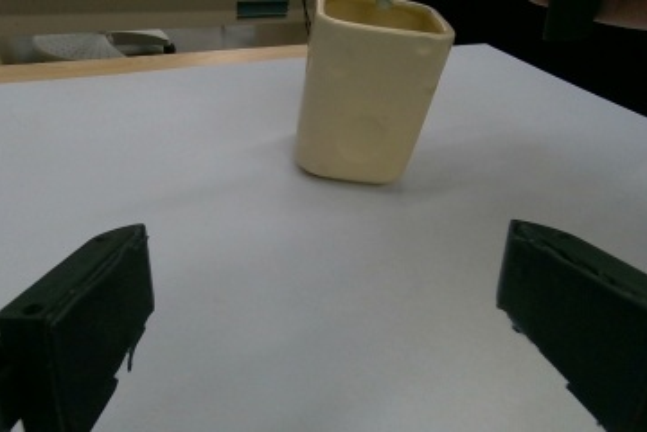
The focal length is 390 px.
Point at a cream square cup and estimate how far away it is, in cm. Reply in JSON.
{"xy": [371, 85], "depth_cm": 23.6}
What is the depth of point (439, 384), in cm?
18.1
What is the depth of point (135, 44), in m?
1.851
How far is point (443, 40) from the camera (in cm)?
21.7
